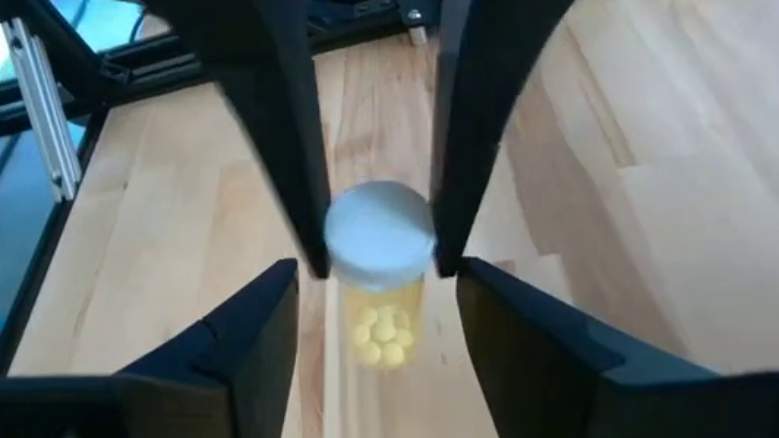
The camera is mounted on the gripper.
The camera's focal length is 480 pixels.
What's the distance from my viewpoint to the yellow bottle at (378, 221)? Give it in mm. No need to be exact. Leave out the unit.
Answer:
95
how far should the hand go to the side and up or down to be in front of the yellow bottle at (378, 221)
Give it in mm. No need to be exact. Leave out the unit. Positive means right and down.
Answer:
-3, -17
